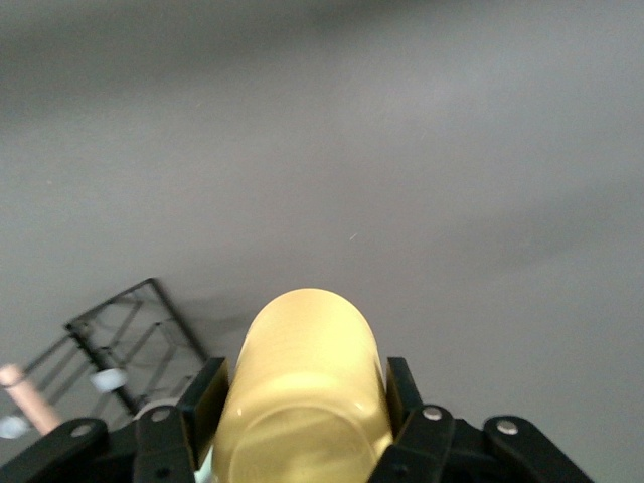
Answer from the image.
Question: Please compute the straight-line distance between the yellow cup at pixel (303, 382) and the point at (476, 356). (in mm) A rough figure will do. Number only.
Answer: 502

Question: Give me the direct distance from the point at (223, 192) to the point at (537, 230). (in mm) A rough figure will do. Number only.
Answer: 409

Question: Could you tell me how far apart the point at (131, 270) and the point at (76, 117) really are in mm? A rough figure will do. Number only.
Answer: 191

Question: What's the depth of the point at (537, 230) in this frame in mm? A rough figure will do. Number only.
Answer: 511

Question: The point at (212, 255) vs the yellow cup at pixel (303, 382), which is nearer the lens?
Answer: yellow cup at pixel (303, 382)

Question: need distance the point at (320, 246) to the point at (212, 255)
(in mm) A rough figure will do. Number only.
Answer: 138

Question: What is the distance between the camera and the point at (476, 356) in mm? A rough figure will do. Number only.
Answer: 556

